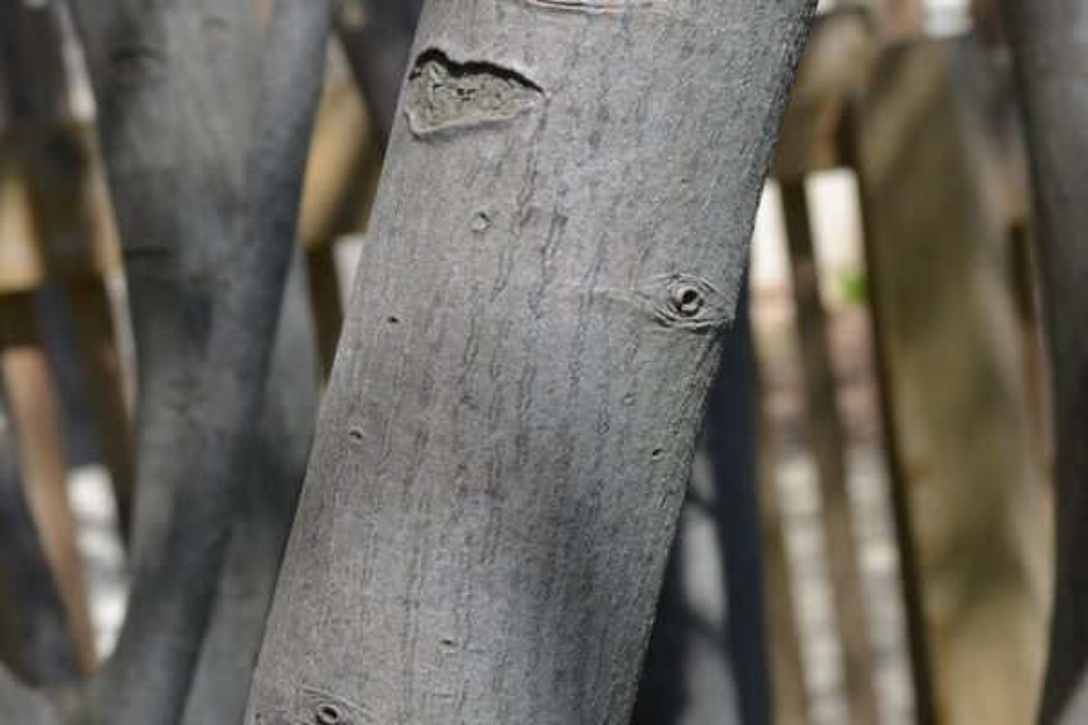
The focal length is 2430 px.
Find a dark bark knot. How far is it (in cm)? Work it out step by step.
Pixel: (465, 93)
Edges: (405, 96), (543, 91)
Size in pixels = sqrt((543 - 405)^2 + (96 - 91)^2) = 138 px
True size ≈ 3.4 cm
Depth = focal length * true size / size in pixels = 2430 * 3.4 / 138 = 59.9 cm
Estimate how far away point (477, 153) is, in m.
0.590
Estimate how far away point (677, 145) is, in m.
0.586
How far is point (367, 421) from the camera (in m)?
0.601
